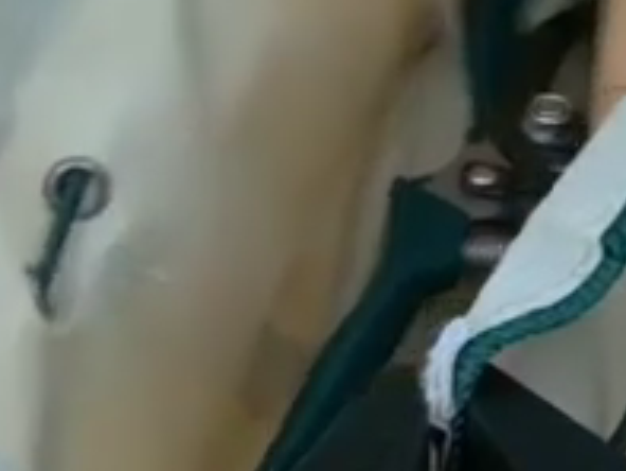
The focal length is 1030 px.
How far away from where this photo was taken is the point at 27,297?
14.9 centimetres

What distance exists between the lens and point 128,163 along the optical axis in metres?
0.163

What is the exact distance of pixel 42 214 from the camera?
0.153 metres

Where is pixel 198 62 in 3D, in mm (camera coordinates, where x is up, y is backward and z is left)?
(29, -172, 19)

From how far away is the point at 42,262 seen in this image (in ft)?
0.499

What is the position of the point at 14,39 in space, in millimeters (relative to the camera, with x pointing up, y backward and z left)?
(29, -154, 45)

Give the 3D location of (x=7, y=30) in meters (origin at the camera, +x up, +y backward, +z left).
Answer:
(0.031, -0.154, 0.045)

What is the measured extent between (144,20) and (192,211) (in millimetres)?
32

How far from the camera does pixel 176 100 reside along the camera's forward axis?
0.553 feet

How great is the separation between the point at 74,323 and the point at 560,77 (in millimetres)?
104

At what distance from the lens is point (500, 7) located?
20.2cm

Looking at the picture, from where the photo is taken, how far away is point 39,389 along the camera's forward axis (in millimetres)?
147

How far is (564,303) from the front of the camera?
0.101 meters

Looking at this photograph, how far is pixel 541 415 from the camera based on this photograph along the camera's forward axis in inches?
3.54

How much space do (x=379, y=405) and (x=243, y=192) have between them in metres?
0.095
